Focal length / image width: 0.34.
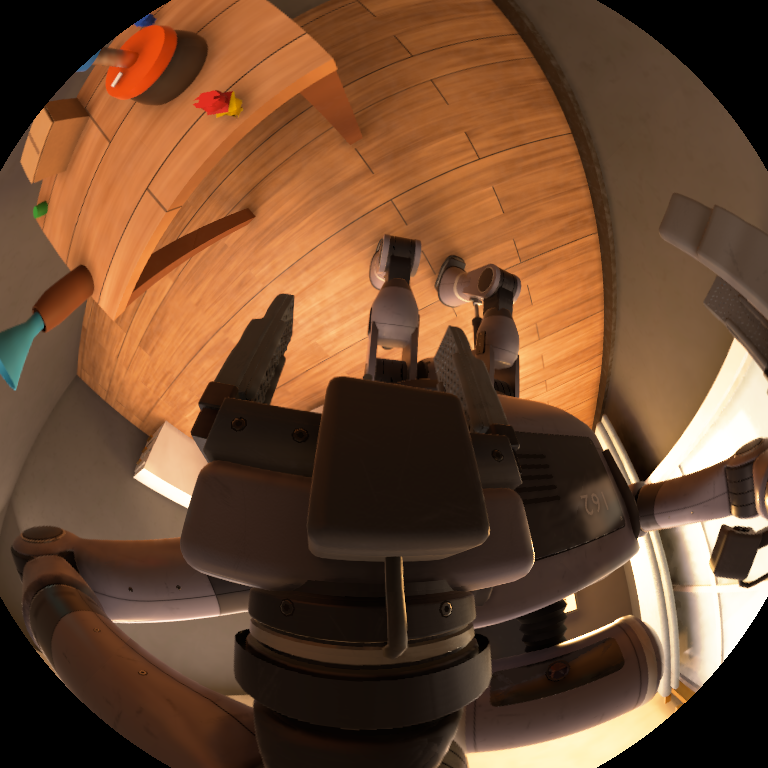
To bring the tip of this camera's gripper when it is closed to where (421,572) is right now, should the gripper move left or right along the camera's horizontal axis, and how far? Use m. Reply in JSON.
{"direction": "right", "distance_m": 0.017}

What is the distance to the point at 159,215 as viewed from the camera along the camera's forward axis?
23.0cm

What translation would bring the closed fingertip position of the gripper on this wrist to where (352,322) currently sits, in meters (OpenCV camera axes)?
(-0.147, -0.271, 1.123)

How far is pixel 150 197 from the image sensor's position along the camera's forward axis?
205mm

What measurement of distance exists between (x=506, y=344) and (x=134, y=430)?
3.315 meters

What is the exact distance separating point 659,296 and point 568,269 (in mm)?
504

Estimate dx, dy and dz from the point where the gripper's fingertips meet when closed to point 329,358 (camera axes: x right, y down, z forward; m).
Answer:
(-0.292, -0.107, 1.280)

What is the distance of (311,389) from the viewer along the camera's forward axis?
63.07 inches

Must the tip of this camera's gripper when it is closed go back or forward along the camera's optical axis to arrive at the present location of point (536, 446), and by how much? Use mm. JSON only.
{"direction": "forward", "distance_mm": 117}

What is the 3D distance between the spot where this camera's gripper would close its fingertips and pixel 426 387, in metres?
0.369

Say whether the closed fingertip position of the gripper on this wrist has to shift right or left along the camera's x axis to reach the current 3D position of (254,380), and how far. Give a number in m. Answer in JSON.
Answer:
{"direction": "left", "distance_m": 0.039}

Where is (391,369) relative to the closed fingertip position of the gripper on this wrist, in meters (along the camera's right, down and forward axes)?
(0.025, 0.002, 0.421)

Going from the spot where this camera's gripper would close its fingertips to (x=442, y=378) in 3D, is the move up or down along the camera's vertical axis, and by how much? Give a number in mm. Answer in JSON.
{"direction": "down", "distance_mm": 30}

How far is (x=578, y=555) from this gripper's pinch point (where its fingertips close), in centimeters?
29.5

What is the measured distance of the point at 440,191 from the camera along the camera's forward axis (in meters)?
0.837

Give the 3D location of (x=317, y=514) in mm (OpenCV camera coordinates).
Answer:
(-10, 19, 35)

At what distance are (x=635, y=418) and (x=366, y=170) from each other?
2.114 meters

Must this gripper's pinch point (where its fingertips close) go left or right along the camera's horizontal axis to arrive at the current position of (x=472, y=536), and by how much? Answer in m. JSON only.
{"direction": "right", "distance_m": 0.024}

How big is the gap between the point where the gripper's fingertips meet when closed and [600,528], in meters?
0.331

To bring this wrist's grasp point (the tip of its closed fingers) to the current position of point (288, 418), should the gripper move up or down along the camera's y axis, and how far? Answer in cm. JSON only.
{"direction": "down", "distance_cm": 4.3}
